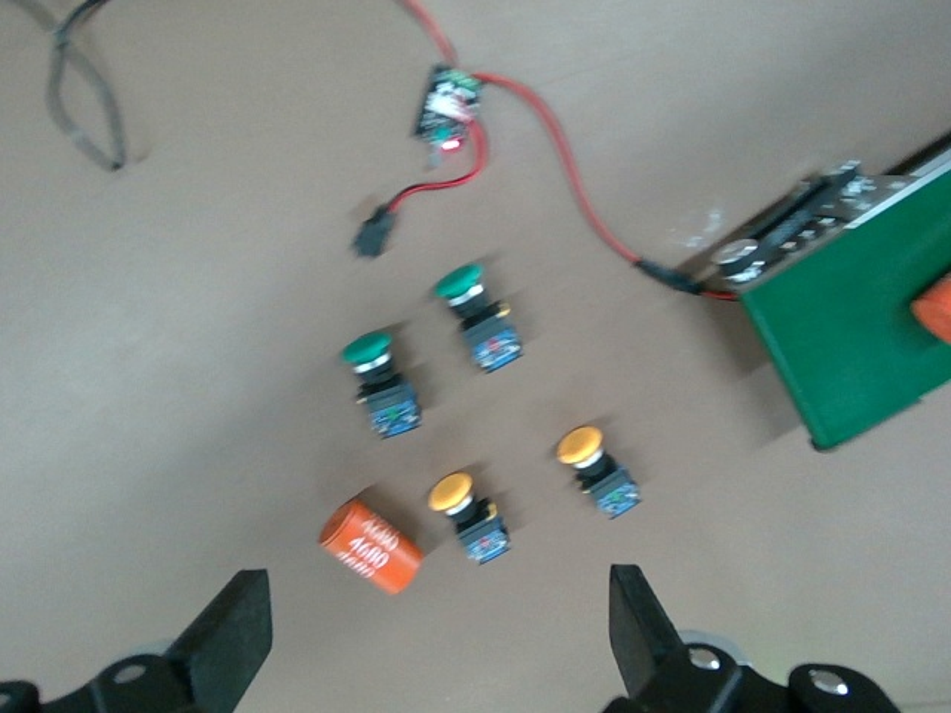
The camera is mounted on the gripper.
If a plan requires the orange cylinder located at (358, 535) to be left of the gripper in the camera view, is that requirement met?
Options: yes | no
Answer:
yes
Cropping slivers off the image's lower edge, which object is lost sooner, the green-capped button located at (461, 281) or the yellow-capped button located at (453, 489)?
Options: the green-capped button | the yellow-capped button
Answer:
the yellow-capped button
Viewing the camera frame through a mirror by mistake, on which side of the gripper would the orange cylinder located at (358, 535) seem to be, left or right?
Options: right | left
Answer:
right
